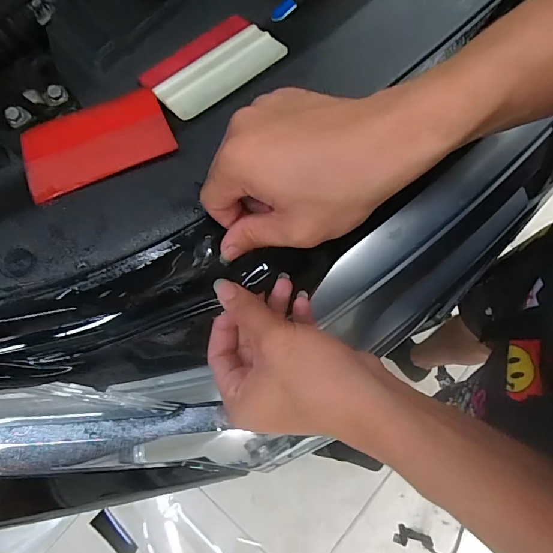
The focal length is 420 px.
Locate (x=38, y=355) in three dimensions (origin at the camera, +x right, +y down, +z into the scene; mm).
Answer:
(-159, 53, 278)

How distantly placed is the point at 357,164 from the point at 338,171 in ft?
0.035

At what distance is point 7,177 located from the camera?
29.5 cm

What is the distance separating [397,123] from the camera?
0.215 meters

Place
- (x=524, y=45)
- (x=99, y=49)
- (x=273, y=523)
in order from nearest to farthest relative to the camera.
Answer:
(x=524, y=45)
(x=99, y=49)
(x=273, y=523)

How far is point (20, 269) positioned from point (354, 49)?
0.289 meters

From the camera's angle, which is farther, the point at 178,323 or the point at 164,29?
the point at 164,29

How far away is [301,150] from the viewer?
21.7cm

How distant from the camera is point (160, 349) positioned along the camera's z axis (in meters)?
0.303

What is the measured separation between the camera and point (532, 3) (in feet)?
0.764

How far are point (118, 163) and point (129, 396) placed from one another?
0.183 m

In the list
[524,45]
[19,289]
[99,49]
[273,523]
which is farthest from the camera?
[273,523]

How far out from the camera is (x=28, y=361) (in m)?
0.277

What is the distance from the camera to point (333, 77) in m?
0.319

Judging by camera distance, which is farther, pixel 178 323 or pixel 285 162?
pixel 178 323

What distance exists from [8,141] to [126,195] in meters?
0.112

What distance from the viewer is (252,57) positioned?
1.054ft

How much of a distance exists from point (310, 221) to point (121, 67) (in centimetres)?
22.1

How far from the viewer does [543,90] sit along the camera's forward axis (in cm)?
22.9

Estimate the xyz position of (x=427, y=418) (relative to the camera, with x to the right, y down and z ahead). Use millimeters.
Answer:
(84, 79, 232)

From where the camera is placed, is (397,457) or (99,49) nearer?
(397,457)

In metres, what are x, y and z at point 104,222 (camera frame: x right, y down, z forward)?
(-0.116, -0.037, 0.281)

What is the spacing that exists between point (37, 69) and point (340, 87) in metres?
0.240
